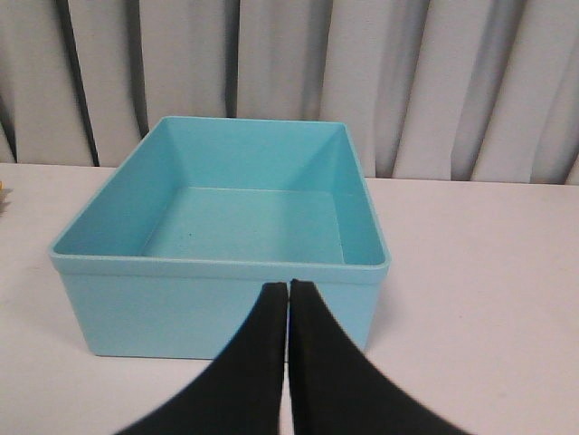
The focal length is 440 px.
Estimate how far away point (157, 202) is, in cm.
52.5
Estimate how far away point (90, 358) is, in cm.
35.6
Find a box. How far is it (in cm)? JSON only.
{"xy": [222, 207], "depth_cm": 56.5}
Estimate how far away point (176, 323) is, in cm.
33.2
